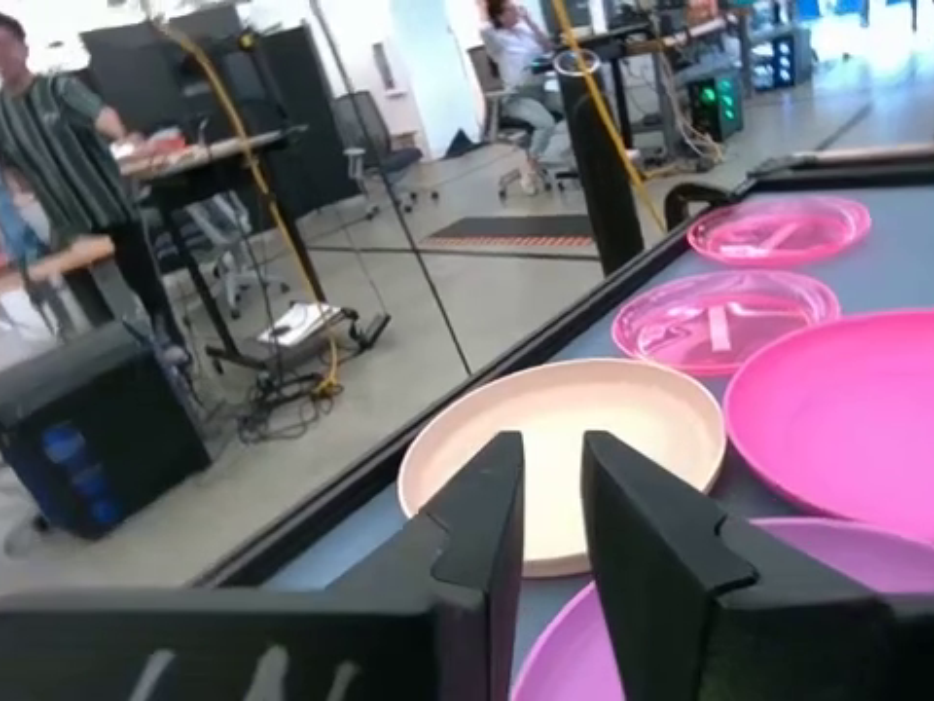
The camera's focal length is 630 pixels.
hand lateral shift for the hot pink plate at <693, 328>: right by 13.6 centimeters
depth at the hot pink plate at <693, 328>: 48.2 centimeters
